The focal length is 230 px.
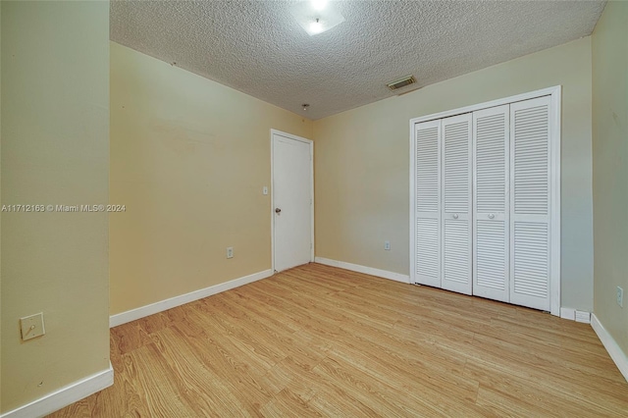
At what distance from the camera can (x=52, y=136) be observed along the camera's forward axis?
3.87 ft

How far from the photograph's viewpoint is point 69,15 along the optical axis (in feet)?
3.97

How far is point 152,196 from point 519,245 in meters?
3.59

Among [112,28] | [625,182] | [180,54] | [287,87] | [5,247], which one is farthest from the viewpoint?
[287,87]

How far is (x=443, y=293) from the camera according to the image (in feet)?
8.48

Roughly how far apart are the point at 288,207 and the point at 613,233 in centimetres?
315

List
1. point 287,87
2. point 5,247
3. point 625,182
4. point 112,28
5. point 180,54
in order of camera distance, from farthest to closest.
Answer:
1. point 287,87
2. point 180,54
3. point 112,28
4. point 625,182
5. point 5,247

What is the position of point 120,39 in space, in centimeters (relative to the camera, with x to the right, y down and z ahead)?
(-163, -143, 192)

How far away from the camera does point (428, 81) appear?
2.66m

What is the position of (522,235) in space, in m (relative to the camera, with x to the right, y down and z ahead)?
(2.03, 0.25, 2.22)

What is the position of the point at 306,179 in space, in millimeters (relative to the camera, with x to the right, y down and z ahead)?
(-124, -505, 3848)

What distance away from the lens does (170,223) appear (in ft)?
7.55

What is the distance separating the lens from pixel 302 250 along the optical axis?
149 inches

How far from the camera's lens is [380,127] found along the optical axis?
10.4ft

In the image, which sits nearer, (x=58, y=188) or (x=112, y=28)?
(x=58, y=188)

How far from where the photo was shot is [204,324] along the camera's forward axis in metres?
1.97

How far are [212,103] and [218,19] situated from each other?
1035 mm

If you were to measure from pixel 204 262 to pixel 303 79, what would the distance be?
2.35 m

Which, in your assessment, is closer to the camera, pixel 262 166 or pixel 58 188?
pixel 58 188

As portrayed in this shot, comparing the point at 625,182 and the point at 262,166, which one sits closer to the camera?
the point at 625,182

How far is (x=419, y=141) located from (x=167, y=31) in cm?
274

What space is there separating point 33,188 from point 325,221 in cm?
315

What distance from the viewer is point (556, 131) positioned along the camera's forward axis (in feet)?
6.67
